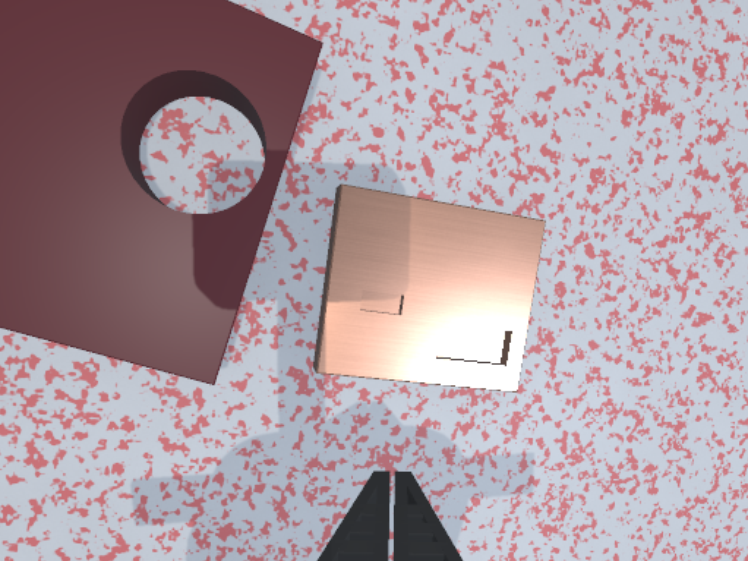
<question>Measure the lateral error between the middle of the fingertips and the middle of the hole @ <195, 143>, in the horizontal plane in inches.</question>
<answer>about 3.8 inches</answer>
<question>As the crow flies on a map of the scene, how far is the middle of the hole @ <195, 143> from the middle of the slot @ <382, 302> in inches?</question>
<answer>about 2.8 inches</answer>
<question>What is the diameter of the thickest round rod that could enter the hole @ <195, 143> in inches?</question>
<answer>about 1.5 inches</answer>
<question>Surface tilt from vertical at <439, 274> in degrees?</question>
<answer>about 90 degrees</answer>
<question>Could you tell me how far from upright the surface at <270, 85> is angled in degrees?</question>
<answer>about 90 degrees</answer>
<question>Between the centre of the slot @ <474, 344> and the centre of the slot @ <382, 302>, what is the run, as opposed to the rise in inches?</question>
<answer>about 1.4 inches</answer>
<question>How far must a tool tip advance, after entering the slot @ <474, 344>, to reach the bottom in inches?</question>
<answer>about 0.2 inches</answer>
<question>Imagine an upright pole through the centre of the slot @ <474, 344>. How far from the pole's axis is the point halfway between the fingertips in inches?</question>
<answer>about 1.9 inches</answer>
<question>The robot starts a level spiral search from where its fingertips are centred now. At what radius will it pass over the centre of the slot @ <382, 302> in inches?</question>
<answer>about 1.7 inches</answer>
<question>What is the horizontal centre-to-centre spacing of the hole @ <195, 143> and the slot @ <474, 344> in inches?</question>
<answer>about 4.1 inches</answer>
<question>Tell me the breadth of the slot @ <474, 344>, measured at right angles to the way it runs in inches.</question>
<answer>about 0.5 inches</answer>
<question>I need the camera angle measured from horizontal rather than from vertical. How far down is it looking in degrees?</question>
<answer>about 78 degrees</answer>
